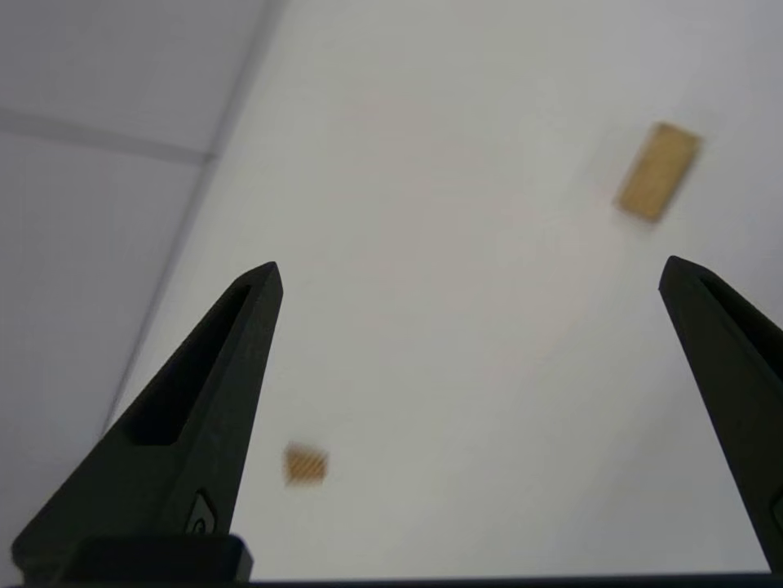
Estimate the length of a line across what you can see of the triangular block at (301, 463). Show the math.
Actual size ≈ 4.5 cm
Endpoints: (283, 463), (328, 463)
Size in the image = 328 - 283 = 45 px
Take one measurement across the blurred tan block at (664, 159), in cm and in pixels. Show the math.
Actual size ≈ 6.2 cm
Endpoints: (635, 217), (681, 127)
Size in the image = √((681 - 635)² + (217 - 127)²) = 101 px
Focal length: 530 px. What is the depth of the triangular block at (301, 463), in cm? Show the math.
Distance from the camera = focal length · actual size / size in the image = 530 · 4.5 / 45 = 53.0 cm
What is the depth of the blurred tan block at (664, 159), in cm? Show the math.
Distance from the camera = focal length · actual size / size in the image = 530 · 6.2 / 101 = 32.5 cm
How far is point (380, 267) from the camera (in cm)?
45.9
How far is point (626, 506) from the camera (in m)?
0.401
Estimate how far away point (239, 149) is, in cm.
50.3
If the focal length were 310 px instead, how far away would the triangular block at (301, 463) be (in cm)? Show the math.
Distance from the camera = focal length · actual size / size in the image = 310 · 4.5 / 45 = 31.0 cm
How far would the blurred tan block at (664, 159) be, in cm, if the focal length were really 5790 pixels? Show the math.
Distance from the camera = focal length · actual size / size in the image = 5790 · 6.2 / 101 = 355.4 cm
